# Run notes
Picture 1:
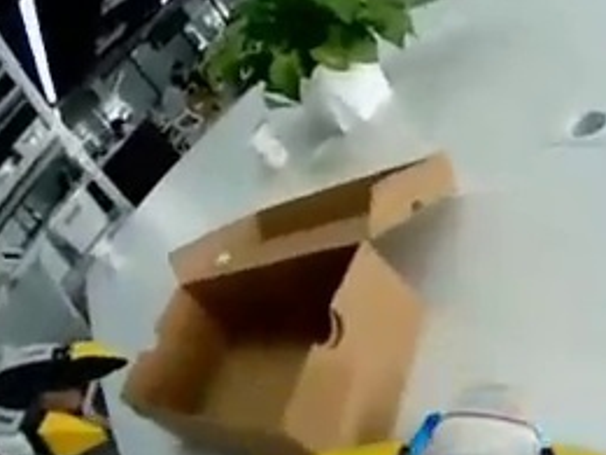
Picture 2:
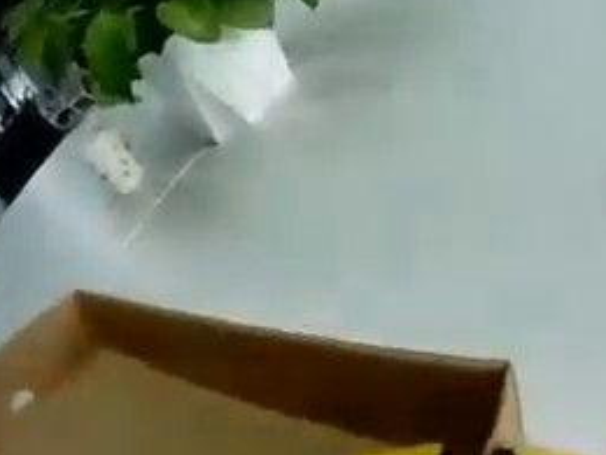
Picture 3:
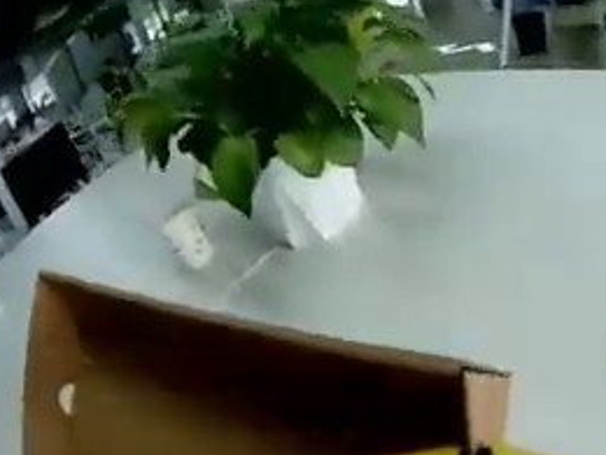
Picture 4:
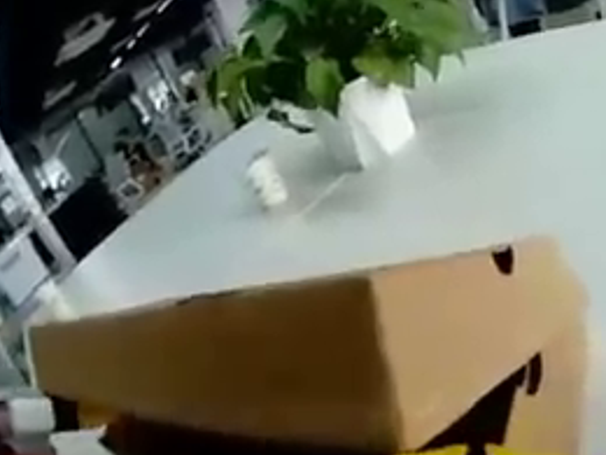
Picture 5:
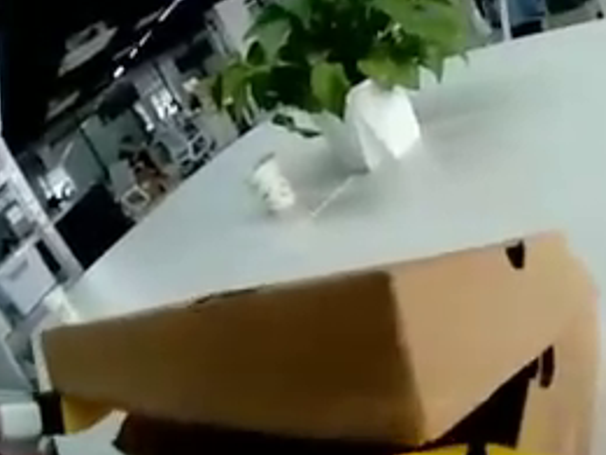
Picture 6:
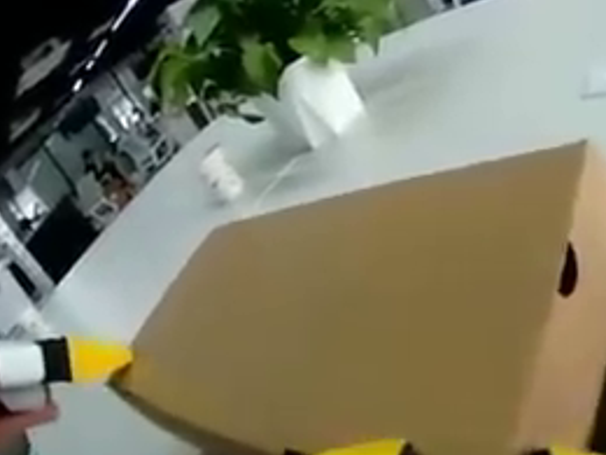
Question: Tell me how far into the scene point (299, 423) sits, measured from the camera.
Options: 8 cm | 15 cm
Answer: 15 cm

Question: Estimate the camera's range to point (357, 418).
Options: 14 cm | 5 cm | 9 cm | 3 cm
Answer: 14 cm

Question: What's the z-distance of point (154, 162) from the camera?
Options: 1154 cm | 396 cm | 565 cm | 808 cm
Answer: 565 cm

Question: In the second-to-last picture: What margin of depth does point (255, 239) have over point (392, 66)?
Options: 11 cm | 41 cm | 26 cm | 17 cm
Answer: 17 cm

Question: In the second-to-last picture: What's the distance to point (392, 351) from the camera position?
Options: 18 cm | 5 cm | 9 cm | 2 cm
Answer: 9 cm

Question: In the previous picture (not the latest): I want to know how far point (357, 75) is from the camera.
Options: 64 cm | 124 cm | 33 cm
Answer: 64 cm

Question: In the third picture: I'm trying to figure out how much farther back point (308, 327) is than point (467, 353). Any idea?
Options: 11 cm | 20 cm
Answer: 11 cm

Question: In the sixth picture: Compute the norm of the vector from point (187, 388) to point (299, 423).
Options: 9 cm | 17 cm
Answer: 9 cm

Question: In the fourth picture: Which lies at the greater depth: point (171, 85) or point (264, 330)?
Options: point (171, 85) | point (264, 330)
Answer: point (171, 85)

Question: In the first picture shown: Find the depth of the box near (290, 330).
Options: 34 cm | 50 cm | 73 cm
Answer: 50 cm

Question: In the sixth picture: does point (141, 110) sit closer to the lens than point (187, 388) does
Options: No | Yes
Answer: No

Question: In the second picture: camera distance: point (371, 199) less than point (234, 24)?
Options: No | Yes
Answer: Yes

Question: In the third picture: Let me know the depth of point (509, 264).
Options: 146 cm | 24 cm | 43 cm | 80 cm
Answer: 43 cm

